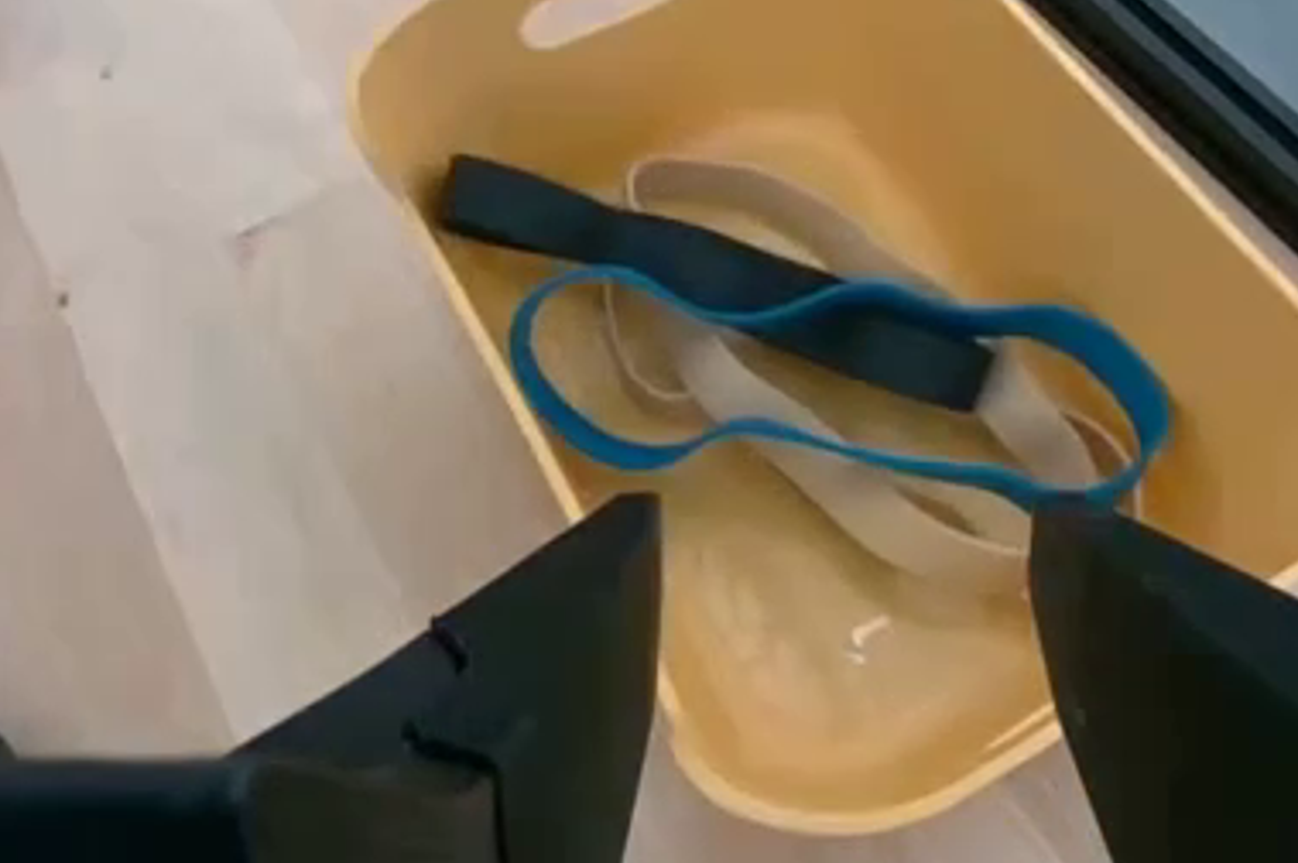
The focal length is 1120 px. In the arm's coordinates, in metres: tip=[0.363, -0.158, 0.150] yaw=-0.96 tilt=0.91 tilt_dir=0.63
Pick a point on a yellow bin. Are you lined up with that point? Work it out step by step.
Yellow bin: at (840, 63)
Spot straight below the gripper: (813, 788)
Error right in the picture: about 0.015 m
Error up in the picture: about 0.186 m
Picture right, in the arm's axes = (cos(yaw), sin(yaw)) = (cos(-0.96), sin(-0.96)) = (0.574, -0.819)
Picture up, in the arm's axes = (-sin(yaw), cos(yaw)) = (0.819, 0.574)
Move = error right * picture right + error up * picture up = 0.015 * (0.574, -0.819) + 0.186 * (0.819, 0.574) = (0.161, 0.094) m
Goal = tip + move = (0.363, -0.158) + (0.161, 0.094) = (0.524, -0.064) m
Distance to move = sqrt(0.161^2 + 0.094^2) = 0.186 m
Lined up (within 0.02 m)? 0.186 >= 0.02, so no
